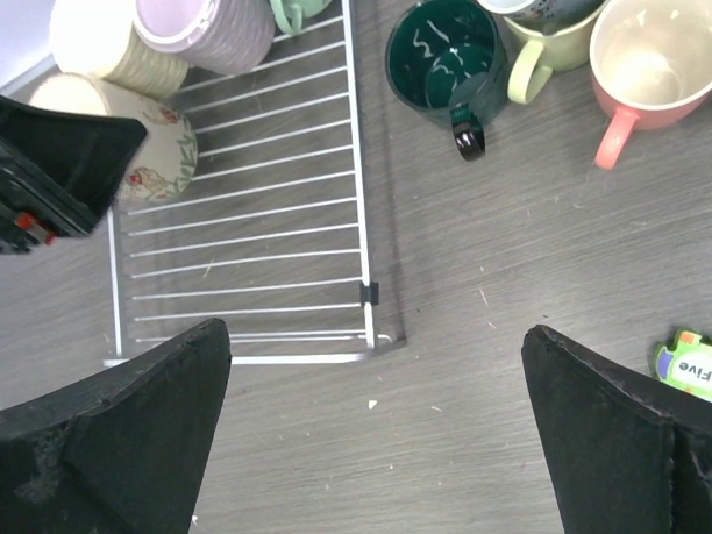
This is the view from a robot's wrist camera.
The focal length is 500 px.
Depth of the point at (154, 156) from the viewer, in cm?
47.8 cm
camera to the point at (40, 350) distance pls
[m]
0.711 m
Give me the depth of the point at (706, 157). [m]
0.370 m
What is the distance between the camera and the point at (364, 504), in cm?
49.9 cm
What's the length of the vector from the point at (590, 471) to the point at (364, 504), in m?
0.447 m
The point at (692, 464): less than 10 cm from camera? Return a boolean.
true
